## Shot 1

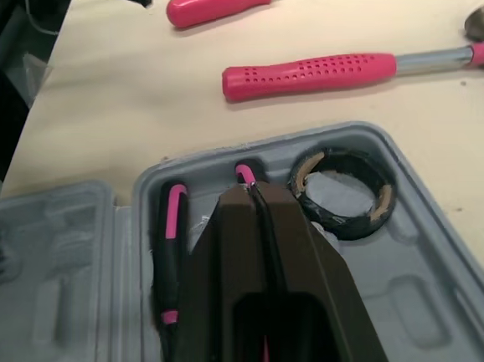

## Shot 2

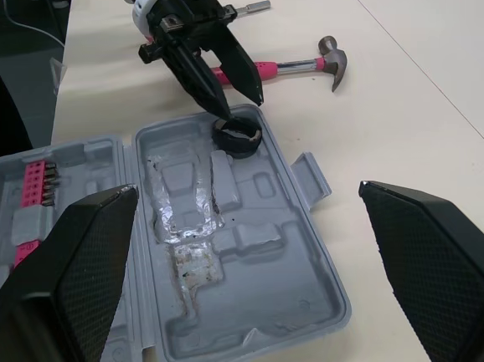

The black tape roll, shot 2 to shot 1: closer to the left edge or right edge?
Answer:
Right edge.
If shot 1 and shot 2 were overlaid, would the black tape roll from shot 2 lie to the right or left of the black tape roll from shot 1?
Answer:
Left.
